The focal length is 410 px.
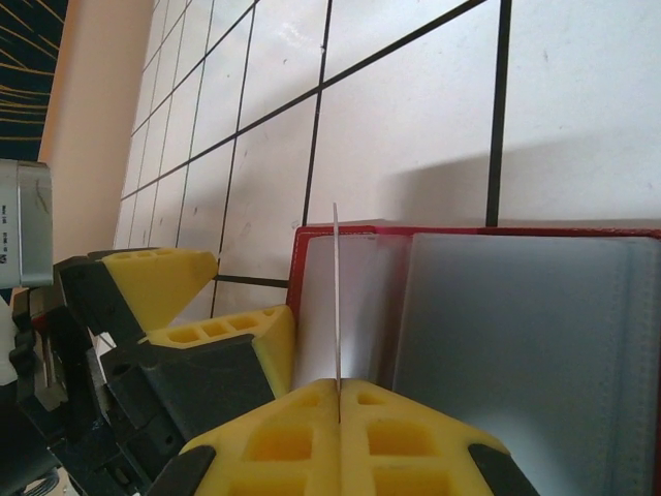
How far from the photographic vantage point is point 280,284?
20.8 centimetres

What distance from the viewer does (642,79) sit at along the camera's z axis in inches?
3.69

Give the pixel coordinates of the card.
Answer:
(336, 300)

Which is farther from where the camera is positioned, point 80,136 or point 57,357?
point 80,136

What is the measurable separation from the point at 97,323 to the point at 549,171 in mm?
232

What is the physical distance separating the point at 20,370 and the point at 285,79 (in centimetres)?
19.2

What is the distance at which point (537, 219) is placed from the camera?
4.28 inches

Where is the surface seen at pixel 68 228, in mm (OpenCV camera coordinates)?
(-399, -36, 617)

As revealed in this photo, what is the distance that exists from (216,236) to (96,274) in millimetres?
85

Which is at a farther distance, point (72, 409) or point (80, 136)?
point (80, 136)

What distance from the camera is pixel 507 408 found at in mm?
99

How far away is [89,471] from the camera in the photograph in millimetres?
143

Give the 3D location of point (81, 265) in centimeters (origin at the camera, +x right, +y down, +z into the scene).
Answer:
(-13.4, 0.7, 21.7)

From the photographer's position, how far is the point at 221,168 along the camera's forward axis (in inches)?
11.76

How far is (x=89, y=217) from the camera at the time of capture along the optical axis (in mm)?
631

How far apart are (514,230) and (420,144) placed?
0.166 ft

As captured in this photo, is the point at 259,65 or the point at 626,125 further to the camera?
the point at 259,65

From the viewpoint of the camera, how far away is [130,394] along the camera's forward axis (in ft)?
0.423
